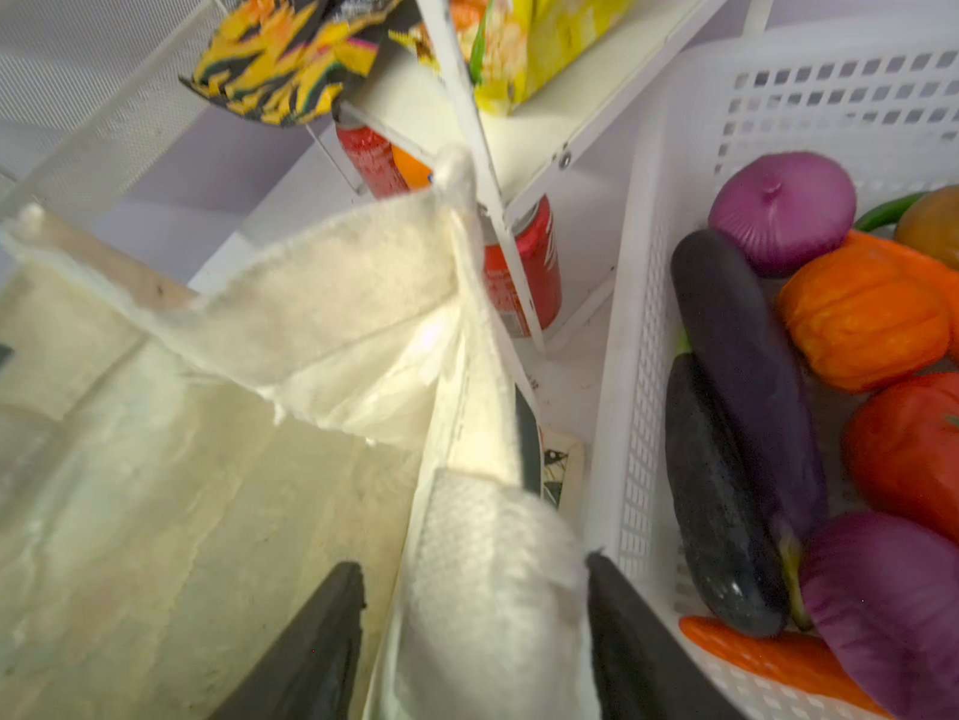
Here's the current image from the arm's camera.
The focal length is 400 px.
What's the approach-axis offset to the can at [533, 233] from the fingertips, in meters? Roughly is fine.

about 0.17 meters

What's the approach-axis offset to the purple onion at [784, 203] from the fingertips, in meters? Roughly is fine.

about 0.18 meters

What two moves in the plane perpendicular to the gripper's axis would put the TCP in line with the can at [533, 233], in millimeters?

40 millimeters right / 39 millimeters up

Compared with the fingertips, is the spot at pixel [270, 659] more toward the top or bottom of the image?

bottom

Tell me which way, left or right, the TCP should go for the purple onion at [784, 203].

right

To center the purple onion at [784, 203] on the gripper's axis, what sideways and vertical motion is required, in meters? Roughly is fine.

0.19 meters right / 0.05 meters up

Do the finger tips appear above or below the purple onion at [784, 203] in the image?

below

